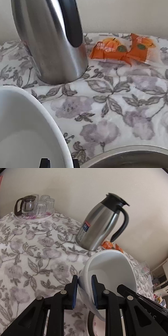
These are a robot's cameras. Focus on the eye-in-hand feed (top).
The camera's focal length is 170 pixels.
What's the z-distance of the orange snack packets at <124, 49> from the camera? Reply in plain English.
From where the picture was taken, the orange snack packets at <124, 49> is about 37 centimeters away.

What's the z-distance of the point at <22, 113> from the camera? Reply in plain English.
From where the picture was taken, the point at <22, 113> is about 13 centimeters away.

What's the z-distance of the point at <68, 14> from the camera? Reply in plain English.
From where the picture was taken, the point at <68, 14> is about 22 centimeters away.

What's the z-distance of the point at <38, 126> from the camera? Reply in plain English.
From where the picture was taken, the point at <38, 126> is about 13 centimeters away.

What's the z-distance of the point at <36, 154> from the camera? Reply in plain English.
From where the picture was taken, the point at <36, 154> is about 14 centimeters away.

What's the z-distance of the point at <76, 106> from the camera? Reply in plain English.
From where the picture was taken, the point at <76, 106> is about 32 centimeters away.

